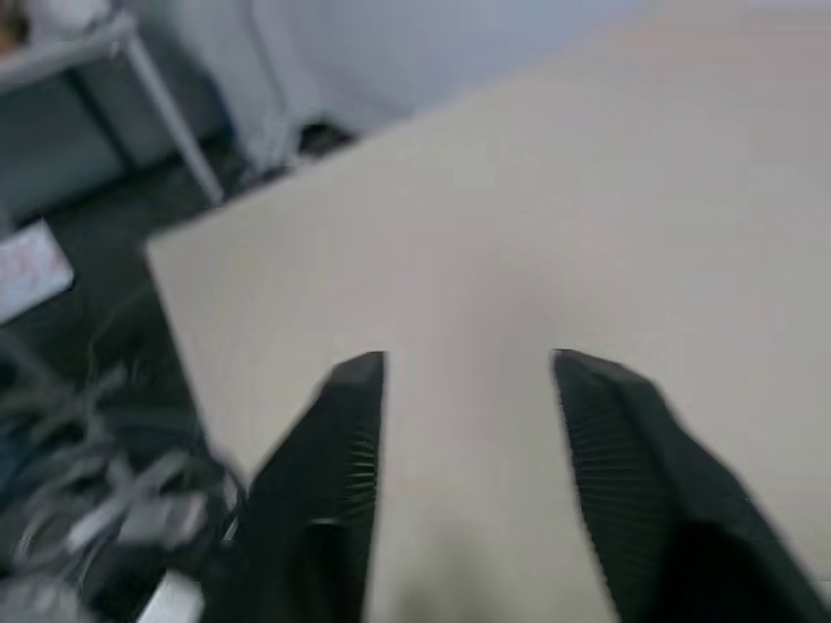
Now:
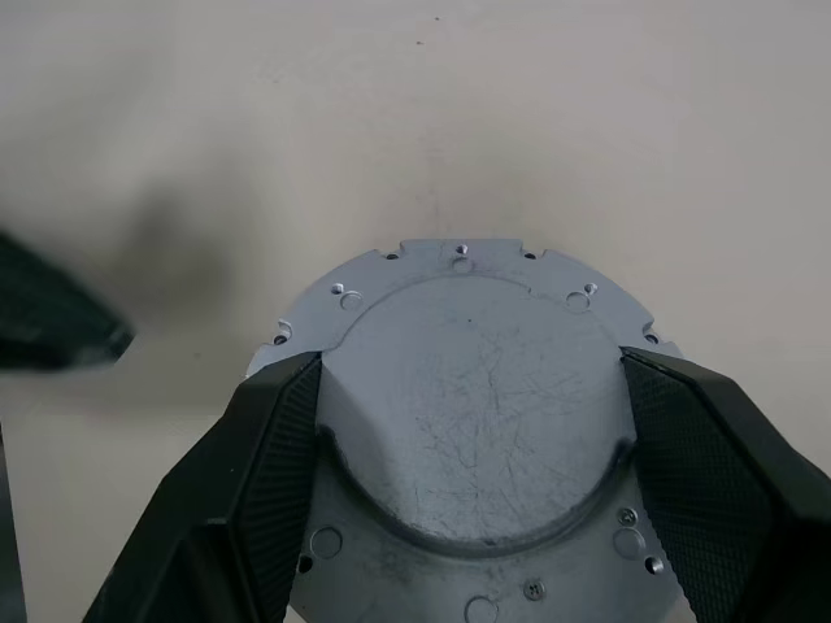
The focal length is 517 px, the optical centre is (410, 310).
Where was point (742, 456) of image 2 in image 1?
on the gripper
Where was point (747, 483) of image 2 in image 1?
on the gripper
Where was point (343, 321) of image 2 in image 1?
out of view
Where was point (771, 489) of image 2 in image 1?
on the gripper
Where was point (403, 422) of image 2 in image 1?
out of view
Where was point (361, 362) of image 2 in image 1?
out of view
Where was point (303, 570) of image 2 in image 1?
out of view
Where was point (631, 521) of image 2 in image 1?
out of view
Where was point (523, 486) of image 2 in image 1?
out of view
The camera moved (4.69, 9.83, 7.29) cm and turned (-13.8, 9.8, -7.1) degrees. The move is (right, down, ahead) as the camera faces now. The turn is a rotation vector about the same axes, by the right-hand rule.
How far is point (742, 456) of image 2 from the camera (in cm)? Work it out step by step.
In image 1: it moves with the camera, so can't triangulate
Estimated depth: about 6.2 cm
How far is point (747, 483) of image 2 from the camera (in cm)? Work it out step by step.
In image 1: it moves with the camera, so can't triangulate
Estimated depth: about 6.1 cm
